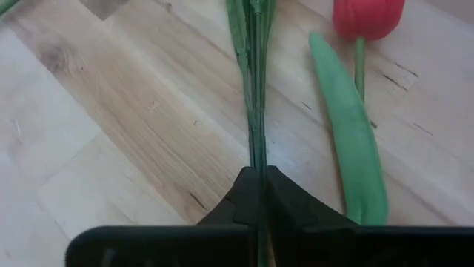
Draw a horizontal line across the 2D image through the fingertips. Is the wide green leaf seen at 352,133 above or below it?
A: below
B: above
B
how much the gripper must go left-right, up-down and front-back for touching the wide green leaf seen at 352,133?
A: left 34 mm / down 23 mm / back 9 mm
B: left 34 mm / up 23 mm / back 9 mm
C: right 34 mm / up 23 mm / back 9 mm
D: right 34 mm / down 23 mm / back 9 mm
C
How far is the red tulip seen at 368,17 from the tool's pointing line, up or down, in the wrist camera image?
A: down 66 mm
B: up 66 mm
B
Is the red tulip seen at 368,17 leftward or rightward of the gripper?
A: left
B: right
B
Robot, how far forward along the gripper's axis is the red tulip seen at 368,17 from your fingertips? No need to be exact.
11 mm
